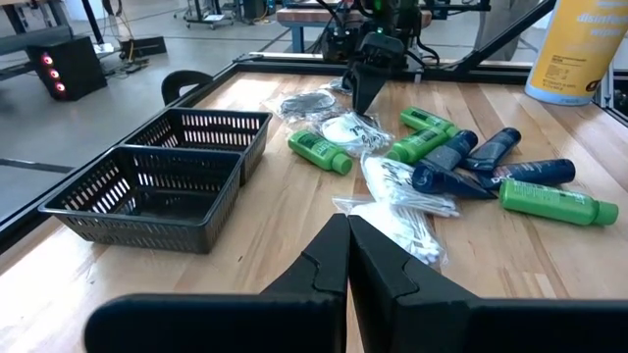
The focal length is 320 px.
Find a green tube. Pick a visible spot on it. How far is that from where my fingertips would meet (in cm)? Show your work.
Where the fingertips would meet: at (345, 234), depth ~ 11.0 cm
Green tube: at (544, 201), depth ~ 32.7 cm
Forward = object depth - fingertip depth = 32.7 - 11.0 = 21.7 cm
Right of the fingertips ~ 22.7 cm
Down from the fingertips ~ 0.5 cm
Straight-line distance = sqrt(forward**2 + right**2 + down**2) = sqrt(21.7**2 + 22.7**2 + 0.5**2) = 31.4 cm
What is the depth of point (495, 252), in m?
0.301
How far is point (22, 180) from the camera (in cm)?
211.2
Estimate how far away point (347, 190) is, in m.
0.384
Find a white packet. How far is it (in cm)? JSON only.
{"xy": [399, 221], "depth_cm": 30.6}
